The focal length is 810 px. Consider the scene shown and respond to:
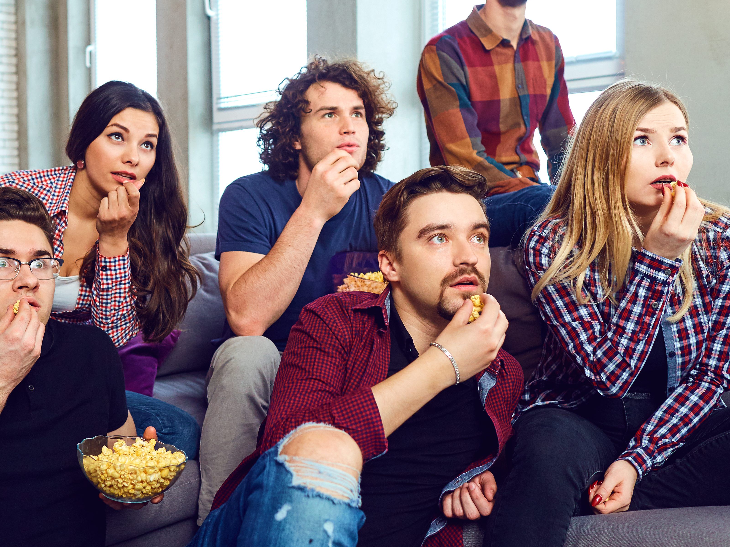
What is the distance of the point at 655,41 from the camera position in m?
3.04

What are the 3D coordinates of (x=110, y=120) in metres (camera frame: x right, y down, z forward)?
(-0.66, -0.40, 2.04)

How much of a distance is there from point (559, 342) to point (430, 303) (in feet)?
1.25

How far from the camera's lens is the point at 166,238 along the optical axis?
85.0 inches

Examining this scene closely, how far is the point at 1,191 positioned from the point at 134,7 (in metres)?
4.86

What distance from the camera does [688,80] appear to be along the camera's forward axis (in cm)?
295

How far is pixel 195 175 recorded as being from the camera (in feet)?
17.1

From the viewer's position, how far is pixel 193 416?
6.63 feet

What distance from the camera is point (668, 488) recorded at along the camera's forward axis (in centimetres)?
152

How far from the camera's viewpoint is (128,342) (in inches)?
81.6

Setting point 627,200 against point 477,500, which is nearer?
point 477,500

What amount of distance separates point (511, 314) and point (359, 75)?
77 cm

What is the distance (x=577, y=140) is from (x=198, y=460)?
1.12 meters

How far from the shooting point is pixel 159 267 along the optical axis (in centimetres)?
209

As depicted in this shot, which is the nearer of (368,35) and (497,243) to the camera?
(497,243)

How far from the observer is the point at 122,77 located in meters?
5.92

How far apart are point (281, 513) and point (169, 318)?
1085 mm

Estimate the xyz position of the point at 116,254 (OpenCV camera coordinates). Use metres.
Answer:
(-0.62, -0.05, 1.98)

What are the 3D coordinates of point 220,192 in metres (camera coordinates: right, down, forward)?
(-0.98, -0.56, 5.44)

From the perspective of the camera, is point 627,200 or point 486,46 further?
point 486,46

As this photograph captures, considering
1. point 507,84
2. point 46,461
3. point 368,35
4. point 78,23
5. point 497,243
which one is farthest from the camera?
point 78,23

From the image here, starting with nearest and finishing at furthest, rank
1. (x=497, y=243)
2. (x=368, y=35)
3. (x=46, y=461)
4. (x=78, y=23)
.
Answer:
(x=46, y=461) → (x=497, y=243) → (x=368, y=35) → (x=78, y=23)

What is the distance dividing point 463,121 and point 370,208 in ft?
1.56
